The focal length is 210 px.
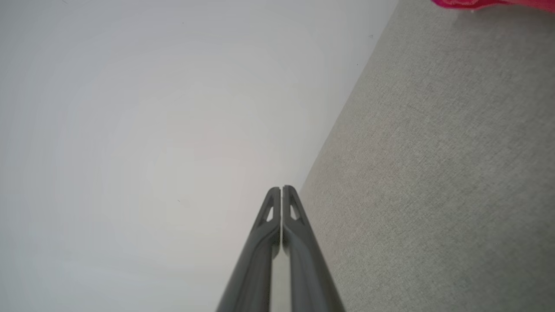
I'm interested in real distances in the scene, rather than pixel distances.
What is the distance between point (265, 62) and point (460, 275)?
506 millimetres

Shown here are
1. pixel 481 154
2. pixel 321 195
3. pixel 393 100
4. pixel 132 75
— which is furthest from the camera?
pixel 132 75

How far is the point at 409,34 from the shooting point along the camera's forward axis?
0.858ft

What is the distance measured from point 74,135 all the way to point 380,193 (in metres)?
0.691

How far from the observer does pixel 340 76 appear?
54.4 centimetres

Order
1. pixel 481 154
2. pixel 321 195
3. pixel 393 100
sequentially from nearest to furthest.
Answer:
pixel 481 154 → pixel 393 100 → pixel 321 195

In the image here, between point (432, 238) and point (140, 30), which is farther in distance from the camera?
point (140, 30)

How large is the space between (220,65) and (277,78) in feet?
0.460

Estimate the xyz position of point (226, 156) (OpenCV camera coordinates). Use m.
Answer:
(-0.135, 0.005, 0.592)

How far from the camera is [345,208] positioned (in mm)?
279

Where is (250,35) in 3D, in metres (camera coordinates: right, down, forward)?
(-0.059, -0.269, 0.487)

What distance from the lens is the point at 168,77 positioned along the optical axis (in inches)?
19.84

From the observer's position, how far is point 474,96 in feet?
0.523

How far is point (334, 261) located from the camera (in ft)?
0.890

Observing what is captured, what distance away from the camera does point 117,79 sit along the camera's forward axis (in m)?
0.490

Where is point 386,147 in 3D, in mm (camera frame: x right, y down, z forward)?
(121, -7, 236)

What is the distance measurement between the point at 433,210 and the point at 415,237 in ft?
0.090

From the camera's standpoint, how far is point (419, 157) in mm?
192

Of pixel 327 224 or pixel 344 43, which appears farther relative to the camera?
pixel 344 43

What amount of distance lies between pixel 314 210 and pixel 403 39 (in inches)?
10.98

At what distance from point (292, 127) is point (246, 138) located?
12.7 centimetres

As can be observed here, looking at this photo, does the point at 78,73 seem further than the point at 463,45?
Yes

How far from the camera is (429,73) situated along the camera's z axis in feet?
0.687
